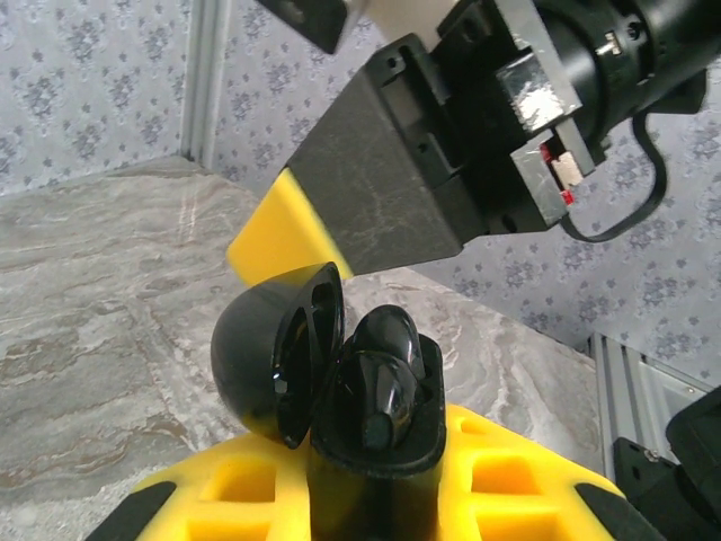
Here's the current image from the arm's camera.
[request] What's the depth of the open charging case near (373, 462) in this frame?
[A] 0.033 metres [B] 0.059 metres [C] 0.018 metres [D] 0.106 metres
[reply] [B] 0.059 metres
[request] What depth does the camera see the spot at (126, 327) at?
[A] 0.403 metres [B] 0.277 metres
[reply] [A] 0.403 metres
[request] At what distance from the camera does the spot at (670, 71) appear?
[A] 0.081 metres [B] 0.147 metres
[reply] [B] 0.147 metres
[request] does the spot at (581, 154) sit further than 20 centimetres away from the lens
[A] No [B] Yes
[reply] [A] No
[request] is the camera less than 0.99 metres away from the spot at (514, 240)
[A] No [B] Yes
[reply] [B] Yes
